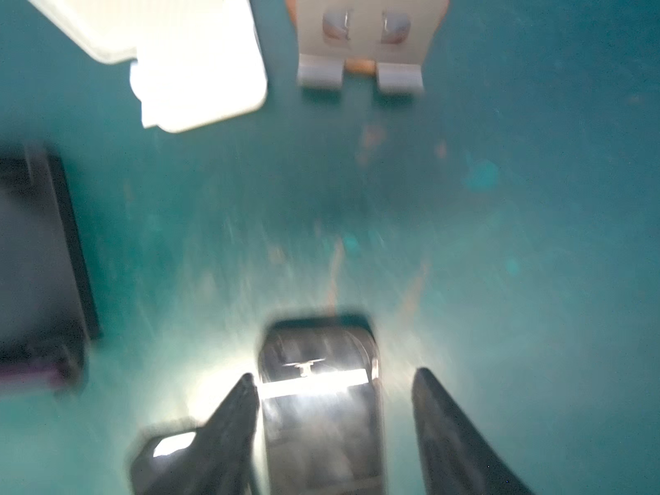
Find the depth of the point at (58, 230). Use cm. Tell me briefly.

15.7 cm.

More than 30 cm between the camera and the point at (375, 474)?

No.

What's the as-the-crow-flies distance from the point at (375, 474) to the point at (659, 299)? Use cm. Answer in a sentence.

The distance is about 20.0 cm.

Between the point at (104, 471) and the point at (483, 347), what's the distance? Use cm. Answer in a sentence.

It comes to 24.8 cm.

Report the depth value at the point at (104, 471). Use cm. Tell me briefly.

Approximately 18.6 cm.

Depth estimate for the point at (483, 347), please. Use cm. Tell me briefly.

About 17.5 cm.

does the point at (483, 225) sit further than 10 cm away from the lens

Yes.

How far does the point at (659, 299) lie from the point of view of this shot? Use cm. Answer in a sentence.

That's 17.1 cm.

